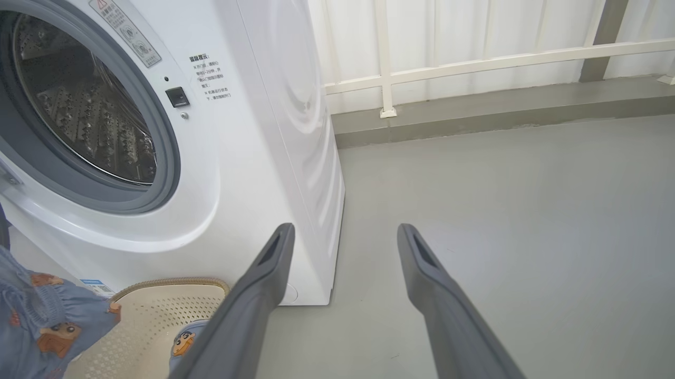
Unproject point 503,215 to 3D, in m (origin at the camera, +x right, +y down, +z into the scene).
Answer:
(0.414, 0.064, 0.637)

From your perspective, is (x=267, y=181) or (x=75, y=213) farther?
(x=75, y=213)

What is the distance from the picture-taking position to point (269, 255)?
0.086m

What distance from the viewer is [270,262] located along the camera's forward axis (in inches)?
3.14

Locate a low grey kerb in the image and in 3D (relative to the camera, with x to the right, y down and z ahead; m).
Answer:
(475,113), at (0.523, -0.283, 0.969)

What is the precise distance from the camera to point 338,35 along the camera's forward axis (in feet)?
3.232

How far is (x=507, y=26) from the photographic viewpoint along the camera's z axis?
88.3 cm

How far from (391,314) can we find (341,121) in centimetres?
82.9

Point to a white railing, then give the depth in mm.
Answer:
(475, 65), 947 mm

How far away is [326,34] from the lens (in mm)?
961

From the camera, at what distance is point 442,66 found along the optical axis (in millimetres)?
976

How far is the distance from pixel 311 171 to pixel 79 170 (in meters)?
0.416

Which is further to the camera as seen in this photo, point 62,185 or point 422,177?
point 422,177

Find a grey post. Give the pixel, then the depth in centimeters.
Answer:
(599, 37), 83.4 centimeters

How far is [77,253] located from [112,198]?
0.190 metres

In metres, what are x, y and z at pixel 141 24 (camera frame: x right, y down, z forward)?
(-0.197, -0.167, 0.253)

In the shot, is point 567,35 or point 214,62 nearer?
point 214,62

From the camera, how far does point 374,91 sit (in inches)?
43.78

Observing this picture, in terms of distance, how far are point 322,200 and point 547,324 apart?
44.8cm

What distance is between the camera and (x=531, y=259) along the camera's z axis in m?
0.526
